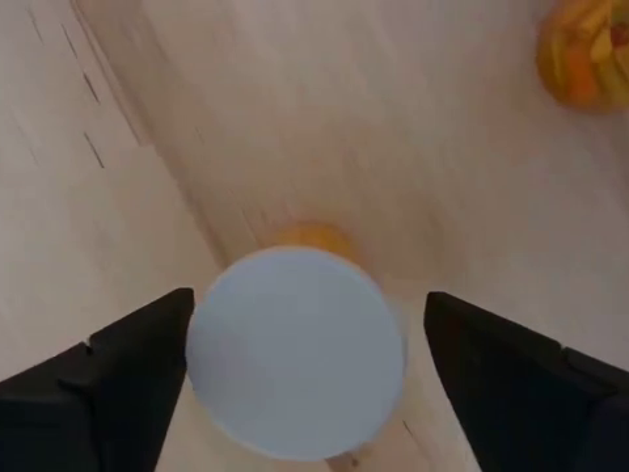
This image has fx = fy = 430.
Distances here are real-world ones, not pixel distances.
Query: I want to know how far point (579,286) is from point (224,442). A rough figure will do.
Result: 14 centimetres.
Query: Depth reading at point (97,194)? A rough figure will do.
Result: 15 centimetres.
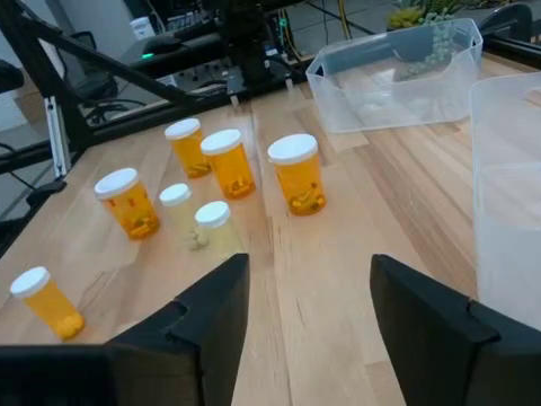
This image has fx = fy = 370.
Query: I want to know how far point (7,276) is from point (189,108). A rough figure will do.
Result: 42 centimetres.
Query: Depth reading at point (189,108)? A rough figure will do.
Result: 71 centimetres.
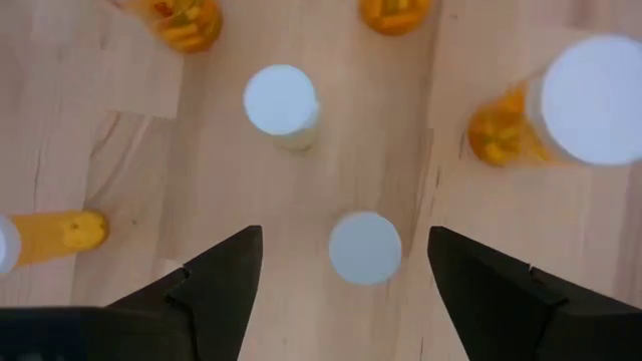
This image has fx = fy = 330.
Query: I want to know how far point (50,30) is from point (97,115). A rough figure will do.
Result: 6 centimetres.
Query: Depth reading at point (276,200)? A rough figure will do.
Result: 18 centimetres.
